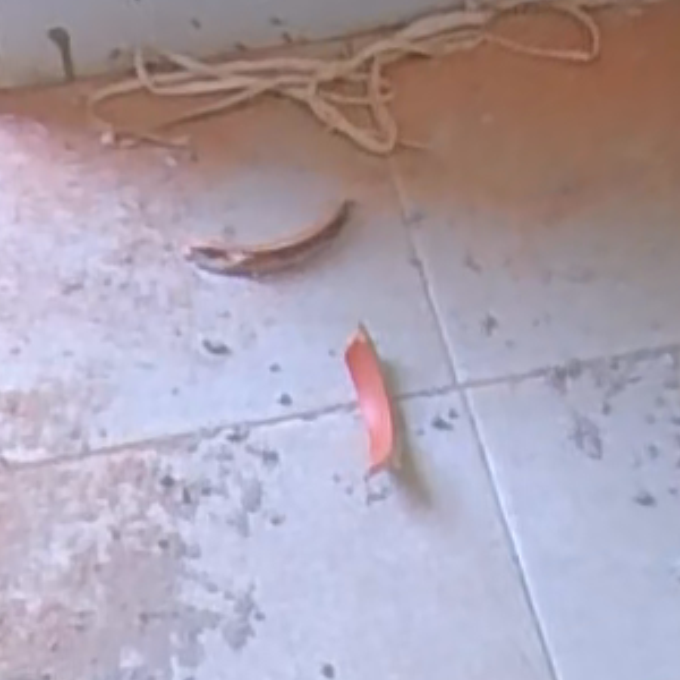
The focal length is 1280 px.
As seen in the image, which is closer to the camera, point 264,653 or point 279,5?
point 264,653

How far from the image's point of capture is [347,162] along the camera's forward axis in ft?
2.402

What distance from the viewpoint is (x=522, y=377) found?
655 mm

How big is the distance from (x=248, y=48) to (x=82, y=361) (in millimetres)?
238

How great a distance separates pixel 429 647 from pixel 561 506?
3.90 inches

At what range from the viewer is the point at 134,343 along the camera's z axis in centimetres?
65.8

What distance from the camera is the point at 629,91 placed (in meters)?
0.779

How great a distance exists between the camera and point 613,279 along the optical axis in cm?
69.3

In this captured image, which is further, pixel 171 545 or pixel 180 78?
pixel 180 78

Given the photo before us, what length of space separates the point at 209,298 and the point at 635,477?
0.237m

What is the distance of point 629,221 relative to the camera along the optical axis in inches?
28.20

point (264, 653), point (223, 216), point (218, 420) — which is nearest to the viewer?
point (264, 653)

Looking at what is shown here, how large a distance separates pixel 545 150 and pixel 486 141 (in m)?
0.035

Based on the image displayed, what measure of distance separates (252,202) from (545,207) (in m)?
0.164

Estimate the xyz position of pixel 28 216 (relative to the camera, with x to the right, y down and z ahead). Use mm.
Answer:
(-170, -67, 708)

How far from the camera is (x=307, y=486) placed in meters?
0.612

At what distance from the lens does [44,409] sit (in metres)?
0.635

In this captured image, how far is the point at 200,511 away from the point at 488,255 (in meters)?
0.216

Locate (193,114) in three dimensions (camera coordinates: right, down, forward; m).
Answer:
(-0.085, -0.131, 0.758)

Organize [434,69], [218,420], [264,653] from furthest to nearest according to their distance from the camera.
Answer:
[434,69], [218,420], [264,653]

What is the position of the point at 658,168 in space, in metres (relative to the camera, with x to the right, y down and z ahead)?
(0.184, -0.098, 0.739)

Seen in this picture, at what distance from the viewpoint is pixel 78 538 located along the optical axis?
0.593m

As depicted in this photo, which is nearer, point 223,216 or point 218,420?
point 218,420
